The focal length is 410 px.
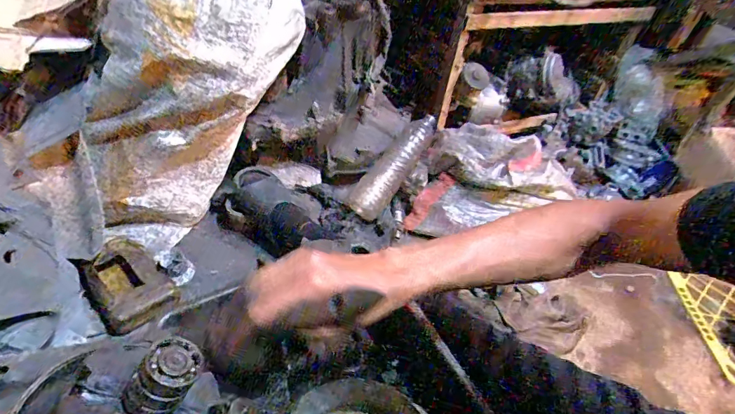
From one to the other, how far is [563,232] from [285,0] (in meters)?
0.627

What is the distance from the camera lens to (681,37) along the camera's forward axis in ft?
4.134

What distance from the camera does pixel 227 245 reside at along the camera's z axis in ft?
3.134

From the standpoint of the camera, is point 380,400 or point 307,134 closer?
point 380,400

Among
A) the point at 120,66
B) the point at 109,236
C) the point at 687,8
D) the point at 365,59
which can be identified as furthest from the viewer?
the point at 687,8

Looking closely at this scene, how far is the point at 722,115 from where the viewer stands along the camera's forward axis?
1.054m

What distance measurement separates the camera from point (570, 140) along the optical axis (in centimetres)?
111.6

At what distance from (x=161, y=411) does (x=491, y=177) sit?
0.840 metres

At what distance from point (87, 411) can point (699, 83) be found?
1.511 metres

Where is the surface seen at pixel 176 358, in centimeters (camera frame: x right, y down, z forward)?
(-10.9, 8.7, 23.4)

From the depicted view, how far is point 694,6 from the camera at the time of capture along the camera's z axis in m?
1.188

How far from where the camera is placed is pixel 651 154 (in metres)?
1.087

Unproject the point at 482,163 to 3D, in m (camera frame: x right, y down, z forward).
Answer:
(0.268, -0.102, 0.957)

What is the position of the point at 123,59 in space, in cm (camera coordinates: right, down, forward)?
(-38.2, -23.1, 64.1)

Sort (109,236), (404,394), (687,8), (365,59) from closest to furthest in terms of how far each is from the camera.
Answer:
(404,394)
(109,236)
(365,59)
(687,8)

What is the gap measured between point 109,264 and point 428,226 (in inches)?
26.44

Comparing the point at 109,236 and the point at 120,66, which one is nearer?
the point at 120,66

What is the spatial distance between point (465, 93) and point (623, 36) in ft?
1.669

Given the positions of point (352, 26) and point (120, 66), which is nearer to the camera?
point (120, 66)

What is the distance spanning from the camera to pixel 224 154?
88.2cm

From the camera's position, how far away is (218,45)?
62.4cm

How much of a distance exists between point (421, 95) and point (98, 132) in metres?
0.733

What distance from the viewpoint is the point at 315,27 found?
2.775 feet
